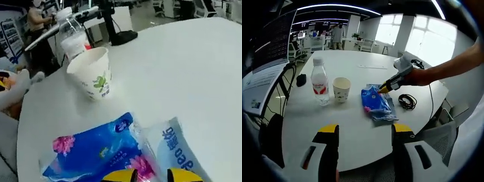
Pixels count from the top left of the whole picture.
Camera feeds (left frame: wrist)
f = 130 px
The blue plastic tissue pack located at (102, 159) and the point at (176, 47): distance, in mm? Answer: about 337 millimetres
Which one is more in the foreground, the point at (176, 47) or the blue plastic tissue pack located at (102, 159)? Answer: the blue plastic tissue pack located at (102, 159)
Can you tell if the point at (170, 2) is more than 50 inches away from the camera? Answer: yes
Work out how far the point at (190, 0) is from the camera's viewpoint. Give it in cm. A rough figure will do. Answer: about 205 centimetres
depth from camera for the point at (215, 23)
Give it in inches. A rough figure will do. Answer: about 19 inches
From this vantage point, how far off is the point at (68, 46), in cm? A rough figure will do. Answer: about 23 centimetres
